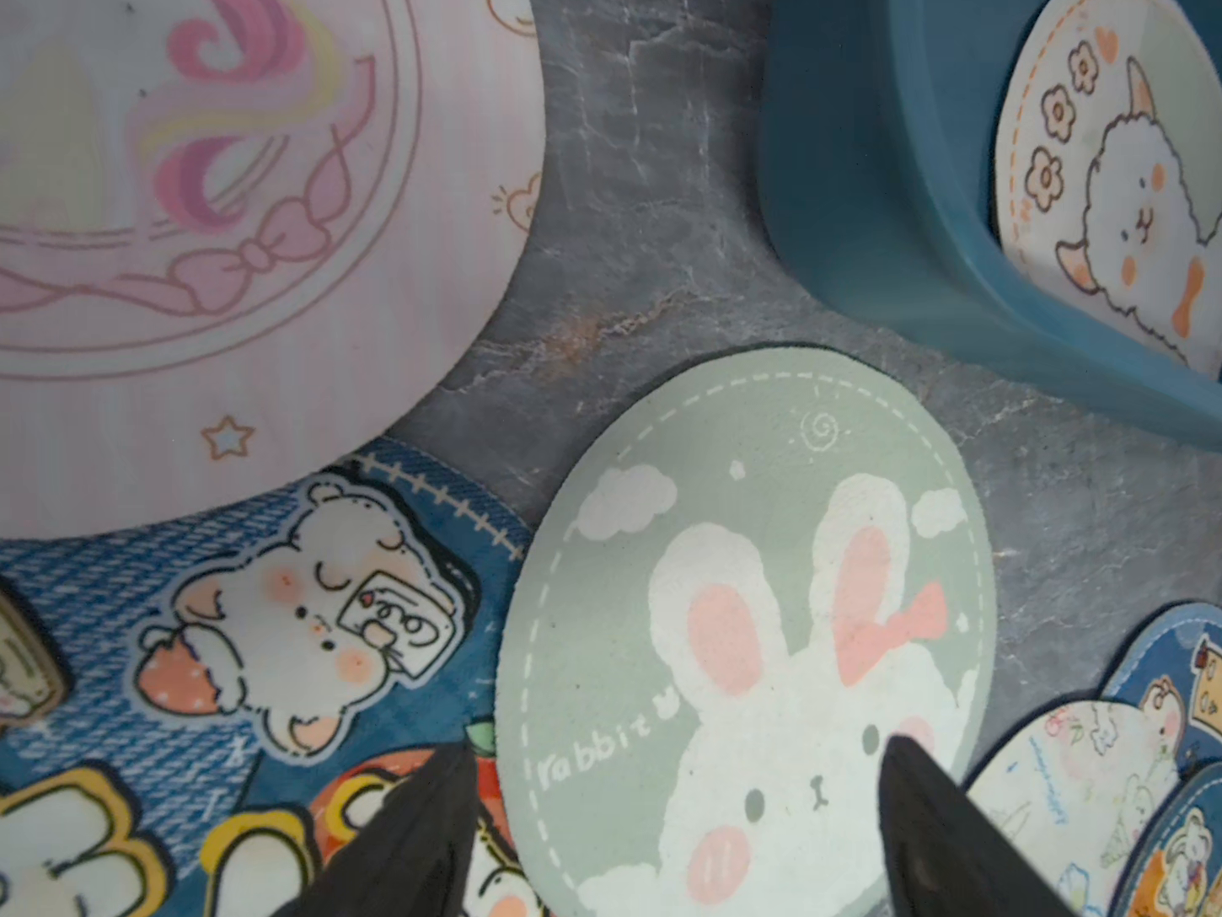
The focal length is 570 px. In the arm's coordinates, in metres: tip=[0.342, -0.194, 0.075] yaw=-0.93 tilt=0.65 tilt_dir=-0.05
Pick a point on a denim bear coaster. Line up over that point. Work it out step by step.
Denim bear coaster: pixel (267, 600)
Going straight down, the gripper lands at: (566, 664)
Gap right in the picture: about -0.065 m
Gap up in the picture: about 0.022 m
Picture right, in the arm's axes = (cos(yaw), sin(yaw)) = (cos(-0.93), sin(-0.93)) = (0.598, -0.802)
Picture up, in the arm's axes = (-sin(yaw), cos(yaw)) = (0.802, 0.598)
Move = gap right * picture right + gap up * picture up = -0.065 * (0.598, -0.802) + 0.022 * (0.802, 0.598) = (-0.021, 0.065) m
Target = tip + move = (0.342, -0.194) + (-0.021, 0.065) = (0.321, -0.129) m
Length of the move = sqrt((-0.021)^2 + 0.065^2) = 0.068 m
Already lined up (within 0.02 m)? 0.068 >= 0.02, so no
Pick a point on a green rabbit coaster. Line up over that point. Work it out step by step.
Green rabbit coaster: pixel (743, 646)
Going straight down, the gripper lands at: (566, 664)
Gap right in the picture: about 0.054 m
Gap up in the picture: about -0.003 m
Picture right, in the arm's axes = (cos(yaw), sin(yaw)) = (cos(-0.93), sin(-0.93)) = (0.598, -0.802)
Picture up, in the arm's axes = (-sin(yaw), cos(yaw)) = (0.802, 0.598)
Move = gap right * picture right + gap up * picture up = 0.054 * (0.598, -0.802) + (-0.003) * (0.802, 0.598) = (0.030, -0.045) m
Target = tip + move = (0.342, -0.194) + (0.030, -0.045) = (0.372, -0.239) m
Length of the move = sqrt(0.030^2 + (-0.045)^2) = 0.054 m
Already lined up (within 0.02 m)? 0.054 >= 0.02, so no
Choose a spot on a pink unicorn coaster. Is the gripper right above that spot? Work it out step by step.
Pink unicorn coaster: pixel (111, 217)
Going straight down, the gripper lands at: (566, 664)
Gap right in the picture: about -0.090 m
Gap up in the picture: about 0.093 m
Picture right, in the arm's axes = (cos(yaw), sin(yaw)) = (cos(-0.93), sin(-0.93)) = (0.598, -0.802)
Picture up, in the arm's axes = (-sin(yaw), cos(yaw)) = (0.802, 0.598)
Move = gap right * picture right + gap up * picture up = -0.090 * (0.598, -0.802) + 0.093 * (0.802, 0.598) = (0.021, 0.128) m
Target = tip + move = (0.342, -0.194) + (0.021, 0.128) = (0.363, -0.066) m
Length of the move = sqrt(0.021^2 + 0.128^2) = 0.130 m
Lined up (within 0.02 m)? 0.130 >= 0.02, so no
